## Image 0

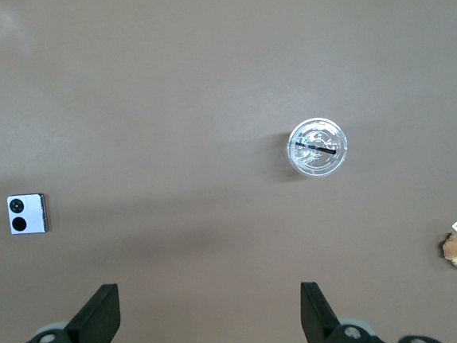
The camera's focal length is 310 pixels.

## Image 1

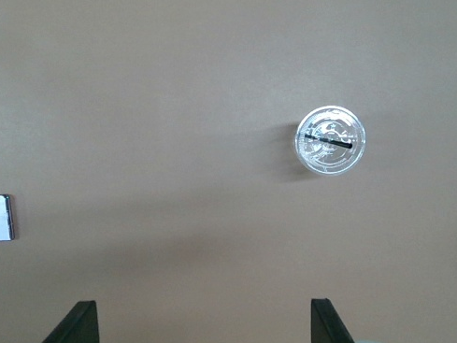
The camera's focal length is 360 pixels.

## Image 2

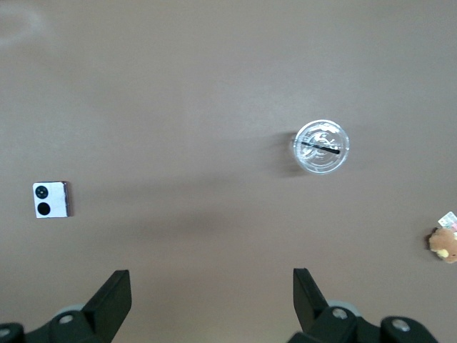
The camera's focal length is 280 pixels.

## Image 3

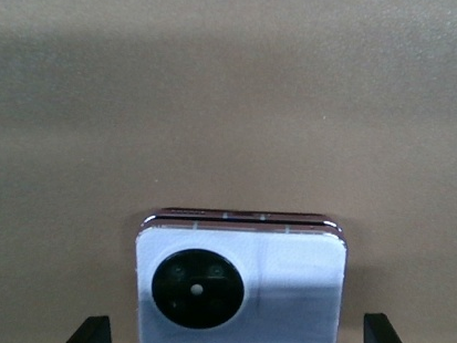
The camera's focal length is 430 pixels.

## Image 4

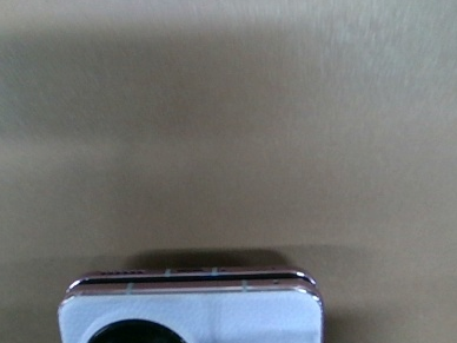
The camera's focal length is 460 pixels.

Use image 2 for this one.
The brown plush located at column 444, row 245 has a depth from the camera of 620 mm.
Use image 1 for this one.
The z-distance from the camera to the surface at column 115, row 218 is 667 mm.
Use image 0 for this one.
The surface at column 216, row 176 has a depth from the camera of 654 mm.
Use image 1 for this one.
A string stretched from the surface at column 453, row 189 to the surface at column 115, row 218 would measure 614 mm.
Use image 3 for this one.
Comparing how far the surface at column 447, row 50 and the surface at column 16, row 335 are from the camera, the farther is the surface at column 16, row 335.
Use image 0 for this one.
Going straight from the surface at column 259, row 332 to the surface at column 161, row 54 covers 636 mm.
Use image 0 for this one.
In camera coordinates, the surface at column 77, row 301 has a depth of 691 mm.
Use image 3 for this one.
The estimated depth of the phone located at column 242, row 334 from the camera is 153 mm.
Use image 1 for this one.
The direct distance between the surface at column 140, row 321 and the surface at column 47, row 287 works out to 188 mm.
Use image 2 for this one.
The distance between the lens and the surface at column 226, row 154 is 636 mm.
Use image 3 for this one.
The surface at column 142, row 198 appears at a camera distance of 158 mm.
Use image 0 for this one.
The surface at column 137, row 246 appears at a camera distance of 673 mm.
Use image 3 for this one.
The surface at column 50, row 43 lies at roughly 144 mm from the camera.
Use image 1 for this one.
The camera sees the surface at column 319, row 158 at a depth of 527 mm.
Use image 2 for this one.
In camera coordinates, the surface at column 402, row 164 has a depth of 625 mm.
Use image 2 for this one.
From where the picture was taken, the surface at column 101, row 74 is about 623 mm away.
